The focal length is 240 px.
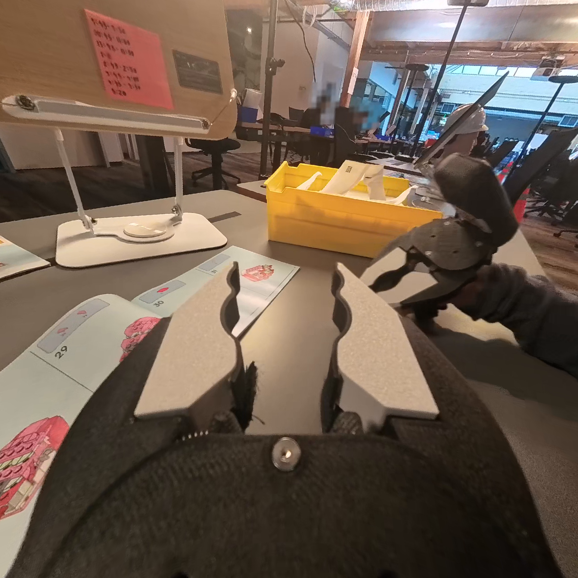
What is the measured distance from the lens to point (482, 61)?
4.60 m

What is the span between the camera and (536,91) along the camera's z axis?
14.709ft

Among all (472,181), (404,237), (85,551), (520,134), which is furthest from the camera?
(520,134)

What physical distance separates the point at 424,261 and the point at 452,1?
248.8cm

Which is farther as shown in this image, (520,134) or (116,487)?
(520,134)

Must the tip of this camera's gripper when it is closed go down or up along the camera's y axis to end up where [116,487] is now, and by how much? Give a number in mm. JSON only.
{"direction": "down", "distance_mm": 54}

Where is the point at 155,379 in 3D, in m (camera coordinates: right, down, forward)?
(-0.038, 0.026, 0.069)

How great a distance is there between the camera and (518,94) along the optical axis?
461.2cm

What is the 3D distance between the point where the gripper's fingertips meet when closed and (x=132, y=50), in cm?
36.4

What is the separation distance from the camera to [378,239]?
1.367ft

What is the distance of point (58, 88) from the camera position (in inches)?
10.18

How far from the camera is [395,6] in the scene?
13.465 feet

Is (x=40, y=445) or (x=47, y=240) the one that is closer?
(x=40, y=445)

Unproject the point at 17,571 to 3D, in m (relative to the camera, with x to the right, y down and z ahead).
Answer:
(-0.044, 0.046, 0.040)

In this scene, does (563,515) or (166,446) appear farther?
(563,515)

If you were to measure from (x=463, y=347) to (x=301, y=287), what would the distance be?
20.8 centimetres

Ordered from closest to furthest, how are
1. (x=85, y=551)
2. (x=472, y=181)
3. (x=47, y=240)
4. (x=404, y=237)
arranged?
(x=85, y=551) → (x=472, y=181) → (x=404, y=237) → (x=47, y=240)

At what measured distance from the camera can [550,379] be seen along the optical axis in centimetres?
26.2

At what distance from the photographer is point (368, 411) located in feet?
0.22

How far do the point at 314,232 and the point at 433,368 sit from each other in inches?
14.78

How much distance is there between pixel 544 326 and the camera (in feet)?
0.88

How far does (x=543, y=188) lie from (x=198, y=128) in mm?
5532

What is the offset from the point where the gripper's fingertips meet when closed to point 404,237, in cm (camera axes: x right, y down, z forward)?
(13.5, -4.5, 13.2)

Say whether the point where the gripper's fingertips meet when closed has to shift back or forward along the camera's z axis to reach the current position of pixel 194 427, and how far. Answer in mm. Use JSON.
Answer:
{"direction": "back", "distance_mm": 89}

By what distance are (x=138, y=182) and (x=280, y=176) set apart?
3119 millimetres

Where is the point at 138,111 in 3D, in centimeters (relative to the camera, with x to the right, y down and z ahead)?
(-19.4, -22.8, 31.2)

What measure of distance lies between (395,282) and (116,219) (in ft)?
1.52
